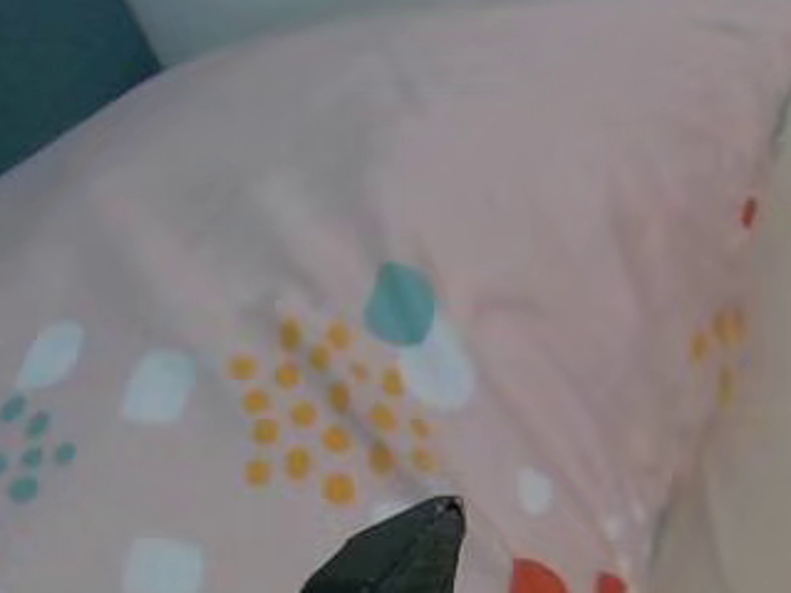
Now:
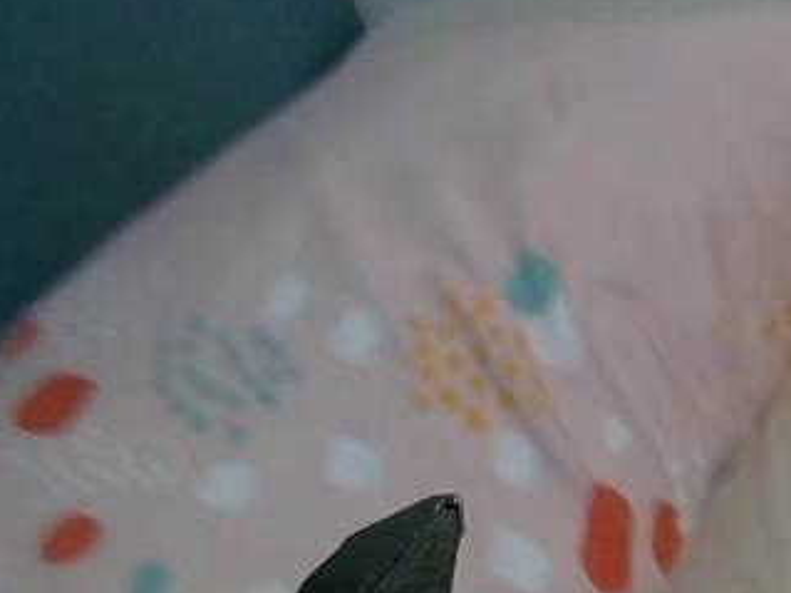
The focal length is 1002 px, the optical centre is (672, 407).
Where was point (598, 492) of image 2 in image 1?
[521, 572]
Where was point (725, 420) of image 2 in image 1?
[662, 462]
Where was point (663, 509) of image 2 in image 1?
[604, 583]
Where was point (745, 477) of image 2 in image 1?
[684, 532]
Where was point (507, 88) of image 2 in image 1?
[342, 79]
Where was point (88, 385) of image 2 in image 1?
out of view
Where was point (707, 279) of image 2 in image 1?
[622, 288]
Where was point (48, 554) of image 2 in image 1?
out of view
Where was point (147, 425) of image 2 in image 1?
out of view
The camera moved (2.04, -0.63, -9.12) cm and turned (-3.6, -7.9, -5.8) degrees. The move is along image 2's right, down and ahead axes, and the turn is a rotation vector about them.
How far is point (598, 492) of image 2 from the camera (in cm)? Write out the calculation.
Same point in image 1: (521, 572)
Lens distortion: small
With the camera's turn undone = (521, 572) rotated by (3.6, 7.9, 5.8) degrees = (648, 498)
Disparity in x = 648 - 598 = 50 px
Pixels from centre = 648 - 672 = -24 px
Depth = (focal length * move right - pixels from centre * move ahead) / disparity = (1002 * 2.04 - (-24) * (-9.12)) / 50 = (2044.08 - 218.88) / 50 = 1825.2 / 50 = 36.5 cm
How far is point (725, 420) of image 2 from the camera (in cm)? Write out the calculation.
Same point in image 1: (662, 462)
Lens distortion: small
With the camera's turn undone = (662, 462) rotated by (3.6, 7.9, 5.8) degrees = (798, 405)
Disparity in x = 798 - 725 = 73 px
Pixels from centre = 798 - 672 = 126 px
Depth = (focal length * move right - pixels from centre * move ahead) / disparity = (1002 * 2.04 - 126 * (-9.12)) / 73 = (2044.08 - (-1149.12)) / 73 = 3193.2 / 73 = 43.7 cm
